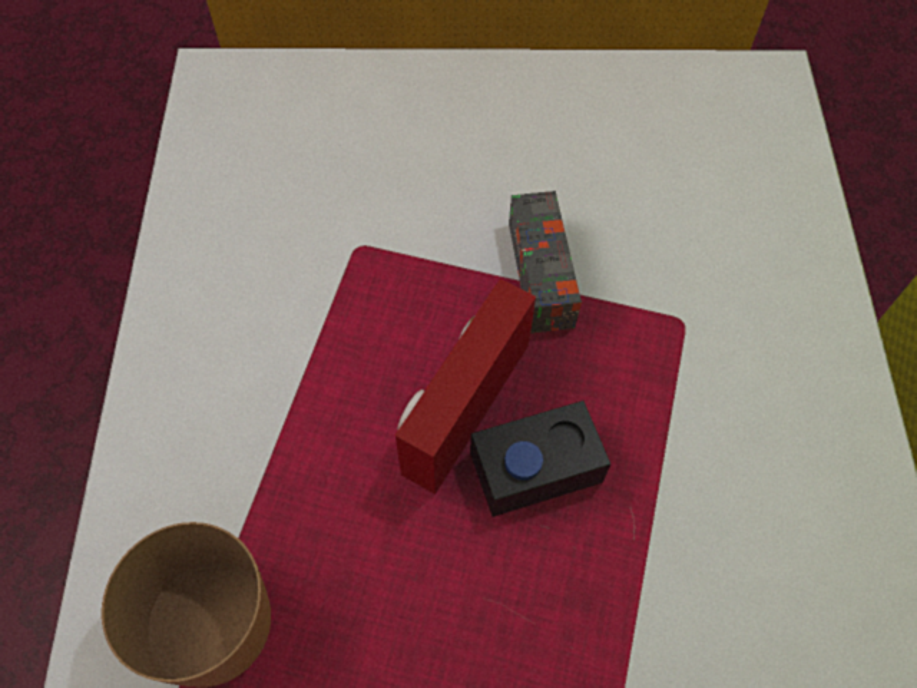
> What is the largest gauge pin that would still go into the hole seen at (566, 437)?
about 2.2 centimeters
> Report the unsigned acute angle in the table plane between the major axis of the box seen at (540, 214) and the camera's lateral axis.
about 82°
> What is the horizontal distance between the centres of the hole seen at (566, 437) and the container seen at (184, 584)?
about 23.7 centimeters
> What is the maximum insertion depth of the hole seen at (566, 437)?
about 0.5 centimeters
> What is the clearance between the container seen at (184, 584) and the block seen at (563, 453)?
about 14.0 centimeters
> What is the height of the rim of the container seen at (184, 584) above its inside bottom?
about 6.0 centimeters
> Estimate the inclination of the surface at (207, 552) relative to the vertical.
about 6°
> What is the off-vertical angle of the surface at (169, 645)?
about 90°
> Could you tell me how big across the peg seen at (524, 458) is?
about 2.2 centimeters
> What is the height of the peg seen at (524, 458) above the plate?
about 0.6 centimeters
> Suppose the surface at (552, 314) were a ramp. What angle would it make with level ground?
about 90°
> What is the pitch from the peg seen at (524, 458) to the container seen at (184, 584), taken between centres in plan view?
about 20.5 centimeters
